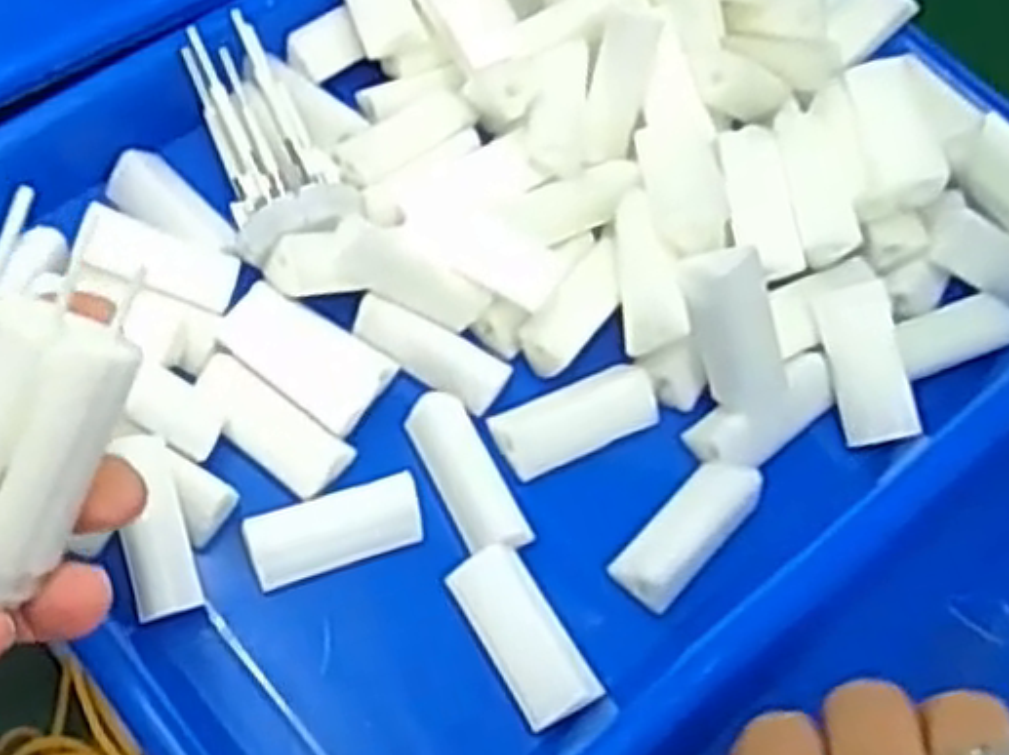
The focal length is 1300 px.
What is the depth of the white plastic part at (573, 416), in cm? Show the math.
Edge pixels: (501, 453), (654, 387)
Physical span: about 4.7 cm
Span in pixels = sqrt((654 - 501)^2 + (453 - 387)^2) = 167 px
Depth = focal length * physical span / span in pixels = 1300 * 4.7 / 167 = 36.6 cm
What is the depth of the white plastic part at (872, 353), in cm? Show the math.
Edge pixels: (845, 285), (885, 445)
Physical span: about 4.8 cm
Span in pixels = sqrt((885 - 845)^2 + (445 - 285)^2) = 165 px
Depth = focal length * physical span / span in pixels = 1300 * 4.8 / 165 = 37.8 cm
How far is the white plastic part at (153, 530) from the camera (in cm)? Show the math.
Edge pixels: (131, 434), (172, 617)
Physical span: about 4.7 cm
Span in pixels = sqrt((172 - 131)^2 + (617 - 434)^2) = 188 px
Depth = focal length * physical span / span in pixels = 1300 * 4.7 / 188 = 32.5 cm
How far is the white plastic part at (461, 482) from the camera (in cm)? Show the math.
Edge pixels: (425, 393), (505, 547)
Physical span: about 4.7 cm
Span in pixels = sqrt((505 - 425)^2 + (547 - 393)^2) = 174 px
Depth = focal length * physical span / span in pixels = 1300 * 4.7 / 174 = 35.1 cm
